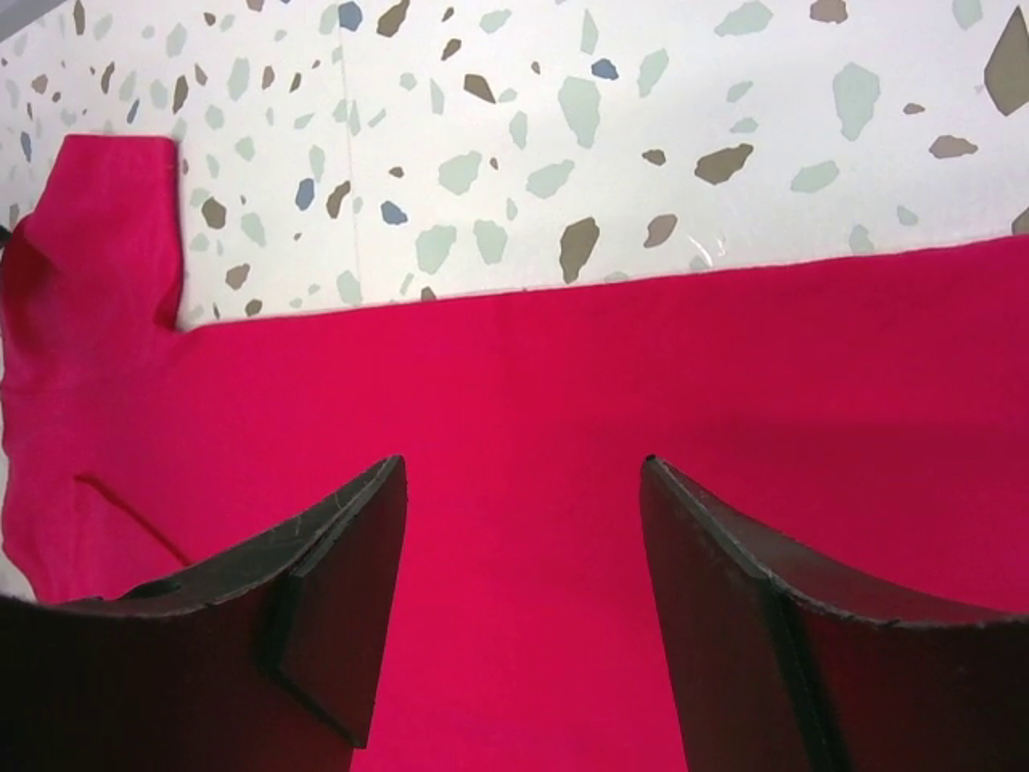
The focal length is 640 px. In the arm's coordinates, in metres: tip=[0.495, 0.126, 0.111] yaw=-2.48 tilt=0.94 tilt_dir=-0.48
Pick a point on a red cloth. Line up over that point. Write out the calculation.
Red cloth: pixel (844, 398)
Spot straight below the gripper: (653, 433)
Offset right in the image ≈ 0.064 m
Offset up in the image ≈ 0.015 m
Image right, in the arm's axes = (cos(yaw), sin(yaw)) = (cos(-2.48), sin(-2.48)) = (-0.789, -0.614)
Image up, in the arm's axes = (-sin(yaw), cos(yaw)) = (0.614, -0.789)
Move = offset right × image right + offset up × image up = 0.064 × (-0.789, -0.614) + 0.015 × (0.614, -0.789) = (-0.041, -0.051) m
New position = tip + move = (0.495, 0.126) + (-0.041, -0.051) = (0.454, 0.075) m
Distance to move = √((-0.041)² + (-0.051)²) = 0.065 m
Lined up before the move (within 0.02 m)? 0.065 ≥ 0.02, so no
